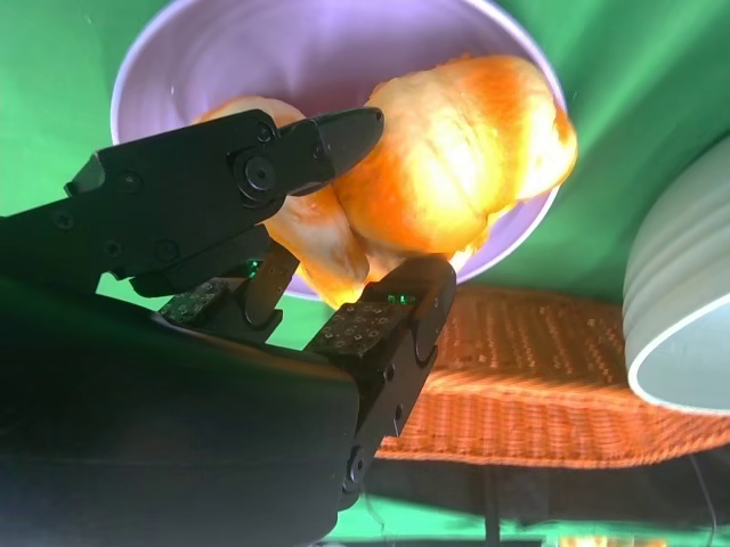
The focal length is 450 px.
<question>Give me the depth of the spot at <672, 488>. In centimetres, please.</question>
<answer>Approximately 88.6cm.</answer>
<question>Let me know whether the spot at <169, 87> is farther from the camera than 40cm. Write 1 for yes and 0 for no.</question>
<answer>0</answer>
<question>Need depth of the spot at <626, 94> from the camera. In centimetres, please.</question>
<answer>The camera is 18.7cm from the spot at <626, 94>.</answer>
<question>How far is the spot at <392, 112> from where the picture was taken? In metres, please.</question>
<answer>I'd estimate 0.123m.</answer>
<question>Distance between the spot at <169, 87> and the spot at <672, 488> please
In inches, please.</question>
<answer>Somewhere around 43.8in.</answer>
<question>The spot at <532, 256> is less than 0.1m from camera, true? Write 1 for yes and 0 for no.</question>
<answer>0</answer>
